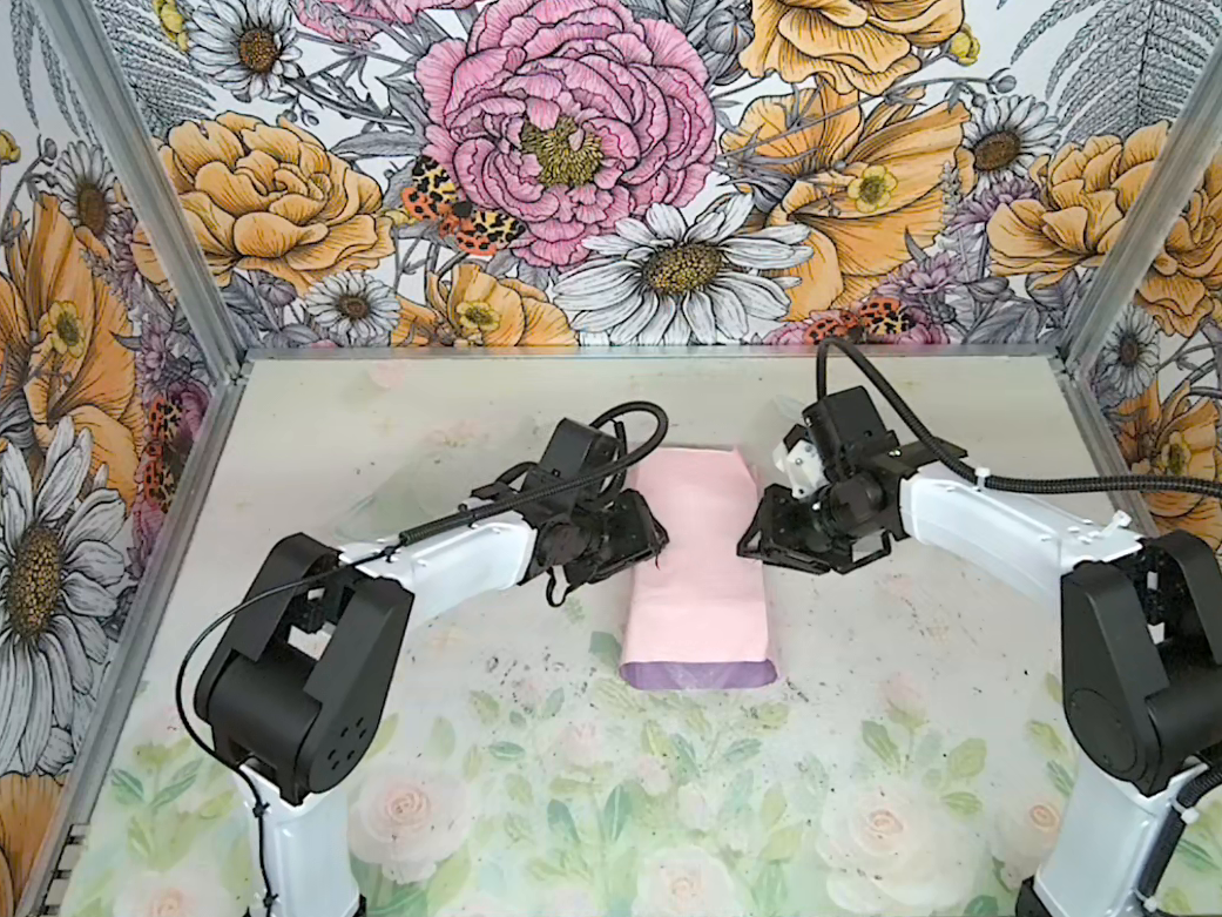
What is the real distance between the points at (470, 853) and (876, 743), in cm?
40.7
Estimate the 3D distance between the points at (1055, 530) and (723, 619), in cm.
39.1
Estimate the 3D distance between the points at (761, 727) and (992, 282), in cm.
69.3
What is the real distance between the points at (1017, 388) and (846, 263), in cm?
30.4
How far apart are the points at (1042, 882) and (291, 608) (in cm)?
57.3
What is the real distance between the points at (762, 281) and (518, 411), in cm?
37.3
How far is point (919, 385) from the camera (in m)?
1.232
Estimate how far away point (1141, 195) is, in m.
1.101
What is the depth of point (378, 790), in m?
0.863
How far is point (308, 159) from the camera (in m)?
1.063
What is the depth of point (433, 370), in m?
1.271
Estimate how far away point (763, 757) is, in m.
0.883
